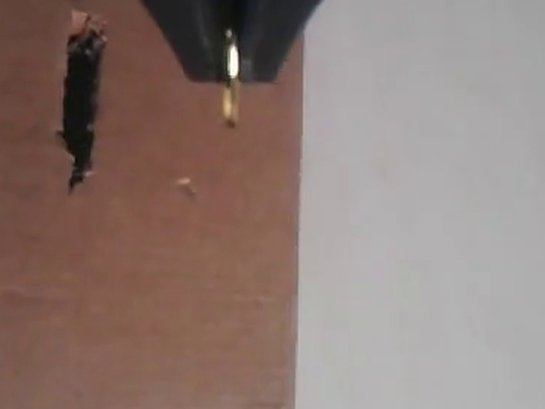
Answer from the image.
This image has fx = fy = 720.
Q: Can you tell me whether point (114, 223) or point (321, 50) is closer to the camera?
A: point (114, 223)
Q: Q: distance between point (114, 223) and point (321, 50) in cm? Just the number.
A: 19.7
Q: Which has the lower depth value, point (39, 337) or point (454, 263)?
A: point (39, 337)
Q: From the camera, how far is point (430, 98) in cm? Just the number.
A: 38.9
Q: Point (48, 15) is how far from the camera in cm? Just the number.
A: 18.5
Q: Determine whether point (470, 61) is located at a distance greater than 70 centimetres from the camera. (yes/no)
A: no
